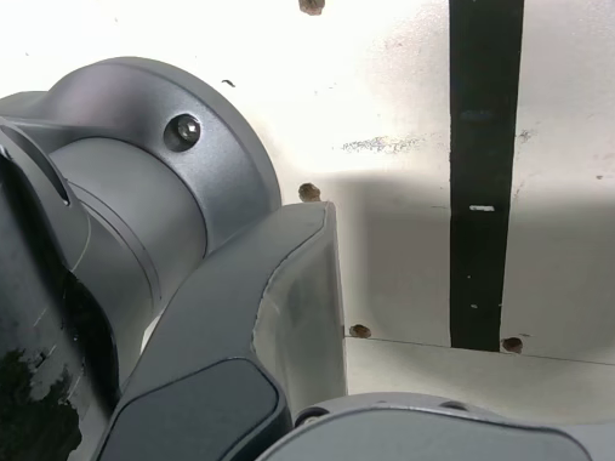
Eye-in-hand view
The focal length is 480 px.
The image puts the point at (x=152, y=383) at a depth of 7.3 cm.
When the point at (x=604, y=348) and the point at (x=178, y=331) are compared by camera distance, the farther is the point at (x=604, y=348).
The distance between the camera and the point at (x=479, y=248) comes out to 17.1 cm.
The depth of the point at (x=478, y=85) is 14.3 cm.
